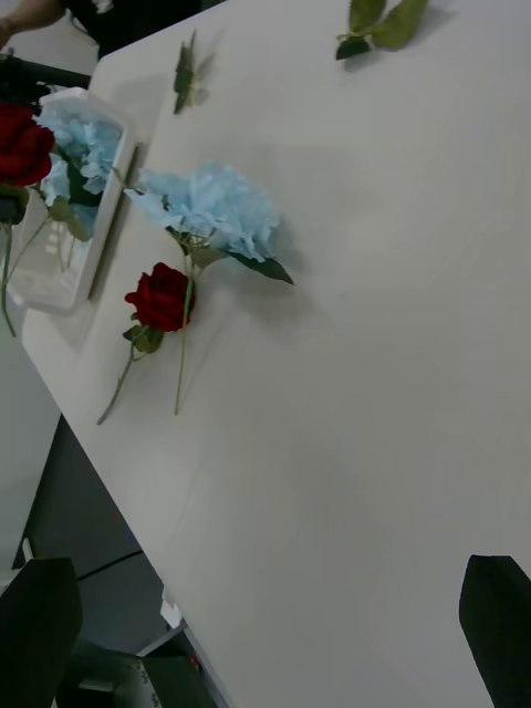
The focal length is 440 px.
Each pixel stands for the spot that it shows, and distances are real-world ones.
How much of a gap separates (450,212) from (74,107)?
2.313ft

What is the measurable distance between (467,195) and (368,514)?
24.6cm

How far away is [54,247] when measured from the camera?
0.95 meters

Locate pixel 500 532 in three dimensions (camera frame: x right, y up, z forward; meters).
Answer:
(0.146, -0.108, 0.262)

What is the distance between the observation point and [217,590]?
43.7cm

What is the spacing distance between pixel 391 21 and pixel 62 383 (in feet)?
2.55

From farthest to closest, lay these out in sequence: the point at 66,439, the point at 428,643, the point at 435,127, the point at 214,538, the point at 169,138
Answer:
the point at 66,439
the point at 169,138
the point at 214,538
the point at 435,127
the point at 428,643

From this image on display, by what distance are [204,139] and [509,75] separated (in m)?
0.40

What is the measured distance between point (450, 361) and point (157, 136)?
626 millimetres

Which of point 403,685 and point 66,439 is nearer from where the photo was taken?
point 403,685

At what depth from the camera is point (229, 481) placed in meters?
0.45

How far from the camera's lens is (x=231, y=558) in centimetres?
42.9

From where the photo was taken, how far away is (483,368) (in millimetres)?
284

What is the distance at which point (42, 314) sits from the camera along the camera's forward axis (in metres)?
1.03

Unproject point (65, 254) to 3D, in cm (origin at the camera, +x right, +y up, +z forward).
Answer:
(-41.5, 21.5, 92.5)

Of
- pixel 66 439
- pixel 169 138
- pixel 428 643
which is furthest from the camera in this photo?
pixel 66 439

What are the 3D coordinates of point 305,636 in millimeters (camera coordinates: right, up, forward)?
(37, -229, 351)

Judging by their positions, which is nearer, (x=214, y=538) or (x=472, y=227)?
(x=472, y=227)

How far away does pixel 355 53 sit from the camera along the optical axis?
400mm

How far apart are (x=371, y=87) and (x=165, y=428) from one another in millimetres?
433

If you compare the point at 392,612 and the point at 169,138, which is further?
the point at 169,138

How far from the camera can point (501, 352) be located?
0.28 m

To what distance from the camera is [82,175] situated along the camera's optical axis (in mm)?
735
